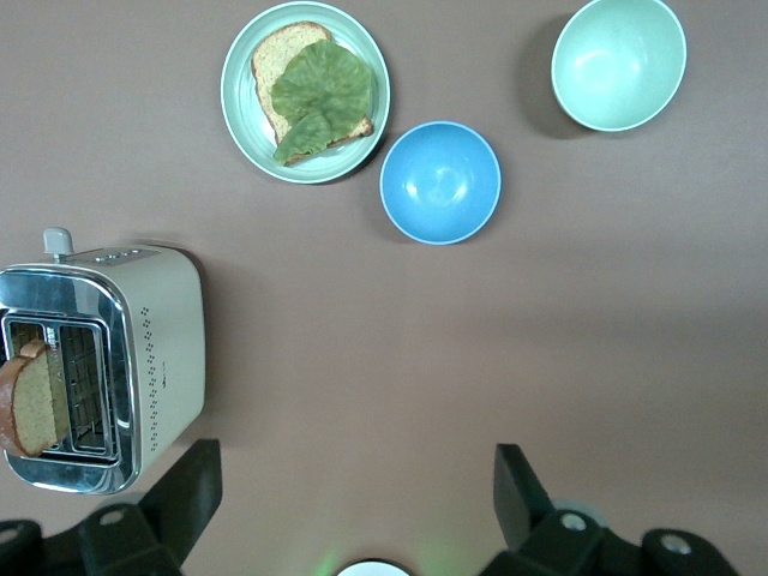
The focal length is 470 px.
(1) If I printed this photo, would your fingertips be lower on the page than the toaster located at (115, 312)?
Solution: Yes.
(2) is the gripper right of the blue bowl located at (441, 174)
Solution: No.
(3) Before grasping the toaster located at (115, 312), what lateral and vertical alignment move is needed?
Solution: Jog 25.5 cm left and 1.8 cm up.
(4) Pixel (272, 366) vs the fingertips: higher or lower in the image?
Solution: In the image, pixel (272, 366) appears higher than the fingertips.
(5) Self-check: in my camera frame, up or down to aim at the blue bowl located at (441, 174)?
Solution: Shift up, then it points at the blue bowl located at (441, 174).
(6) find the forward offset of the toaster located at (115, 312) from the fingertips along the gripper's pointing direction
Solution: About 28.7 cm.
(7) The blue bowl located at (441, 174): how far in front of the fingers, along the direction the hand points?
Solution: 40.9 cm in the pointing direction.
